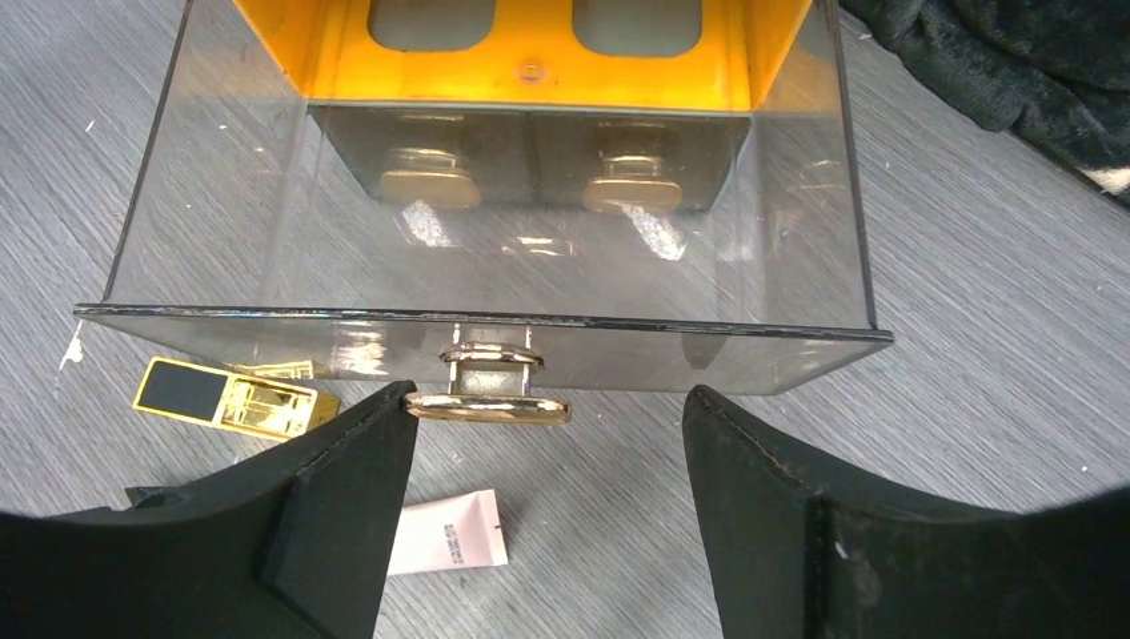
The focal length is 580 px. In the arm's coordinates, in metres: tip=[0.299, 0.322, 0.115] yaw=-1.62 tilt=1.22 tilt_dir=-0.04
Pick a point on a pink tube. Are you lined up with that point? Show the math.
Pink tube: at (449, 529)
Where the gripper would land if lowered straight down: (546, 396)
Gap right in the image ≈ -0.038 m
Gap up in the image ≈ -0.032 m
Image right, in the arm's axes = (cos(yaw), sin(yaw)) = (cos(-1.62), sin(-1.62)) = (-0.049, -0.999)
Image up, in the arm's axes = (-sin(yaw), cos(yaw)) = (0.999, -0.049)
Move = gap right × image right + gap up × image up = -0.038 × (-0.049, -0.999) + (-0.032) × (0.999, -0.049) = (-0.030, 0.040) m
Target = tip + move = (0.299, 0.322) + (-0.030, 0.040) = (0.269, 0.362) m
Distance to move = √((-0.030)² + 0.040²) = 0.050 m
Lined up (within 0.02 m)? 0.050 ≥ 0.02, so no
